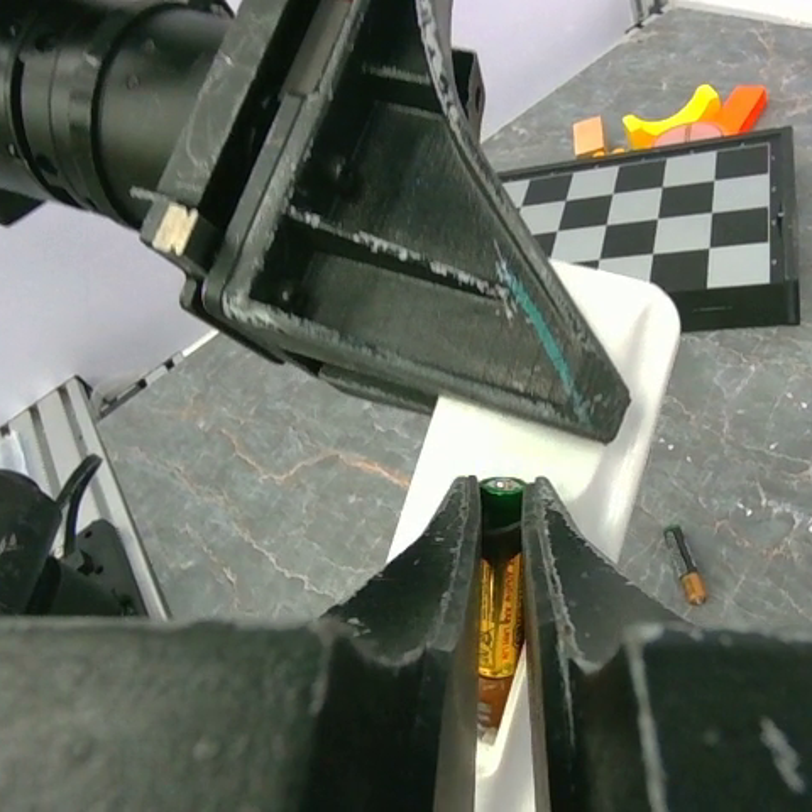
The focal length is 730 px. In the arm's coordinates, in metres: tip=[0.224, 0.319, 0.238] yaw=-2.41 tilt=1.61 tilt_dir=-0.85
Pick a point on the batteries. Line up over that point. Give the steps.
Batteries: pixel (496, 592)
Going straight down, the gripper lands at: (670, 785)
Gap right in the image: about -0.002 m
Gap up in the image: about -0.022 m (as if seen from straight overhead; perspective puts the point's pixel above the landing spot)
Image right, in the arm's axes = (cos(yaw), sin(yaw)) = (cos(-2.41), sin(-2.41)) = (-0.744, -0.668)
Image up, in the arm's axes = (-sin(yaw), cos(yaw)) = (0.668, -0.744)
Move = gap right * image right + gap up * image up = -0.002 * (-0.744, -0.668) + (-0.022) * (0.668, -0.744) = (-0.013, 0.018) m
New position = tip + move = (0.224, 0.319) + (-0.013, 0.018) = (0.211, 0.337) m
Distance to move = sqrt((-0.013)^2 + 0.018^2) = 0.022 m
Already lined up (within 0.02 m)? 0.022 >= 0.02, so no
